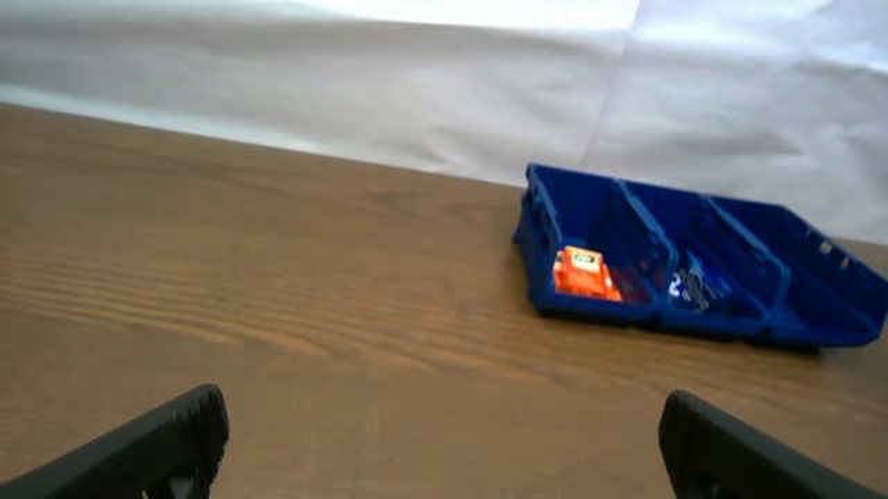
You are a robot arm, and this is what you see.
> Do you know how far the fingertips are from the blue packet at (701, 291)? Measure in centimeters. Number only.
39.0
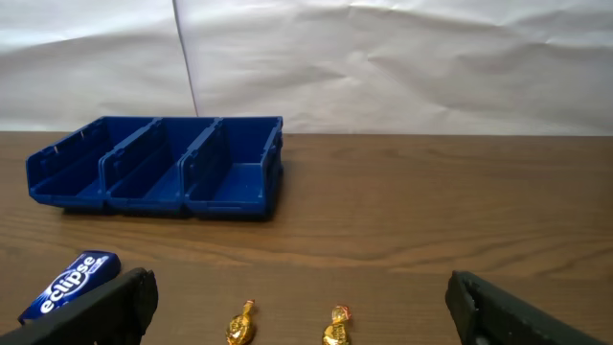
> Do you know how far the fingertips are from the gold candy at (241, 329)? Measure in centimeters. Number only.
19.1
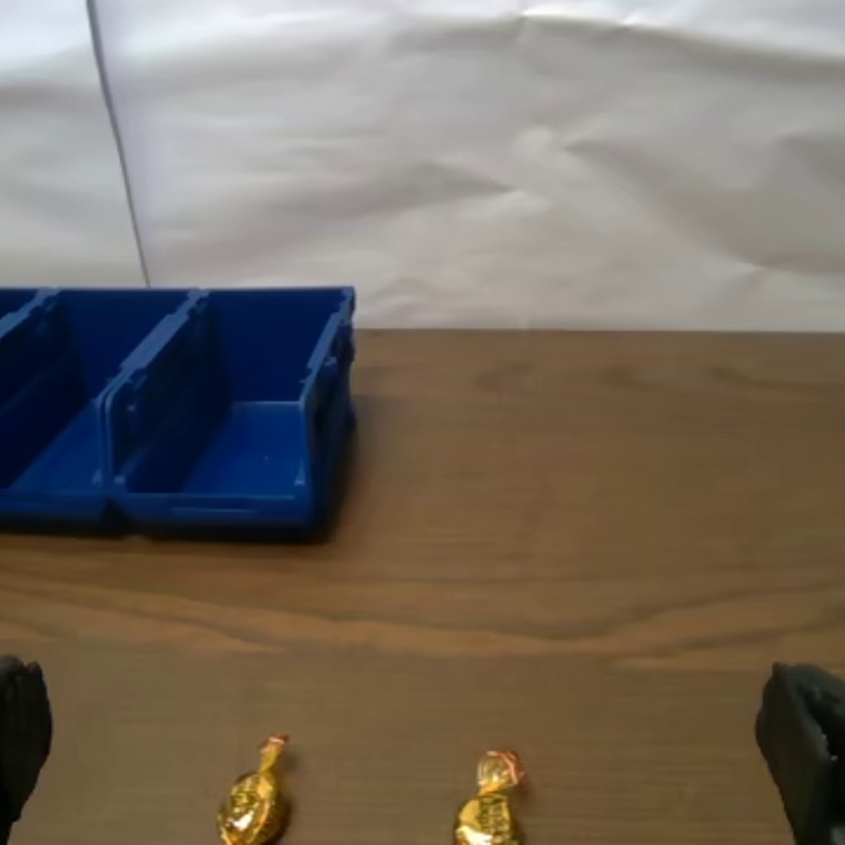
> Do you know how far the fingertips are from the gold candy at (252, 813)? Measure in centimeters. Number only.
19.1
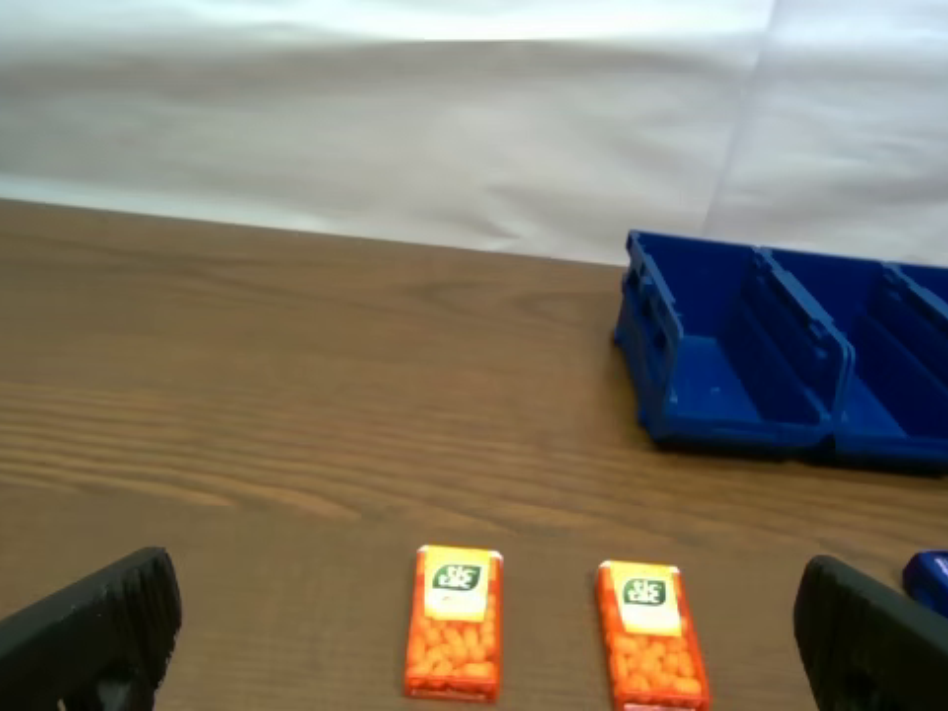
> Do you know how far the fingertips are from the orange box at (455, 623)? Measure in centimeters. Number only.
18.1
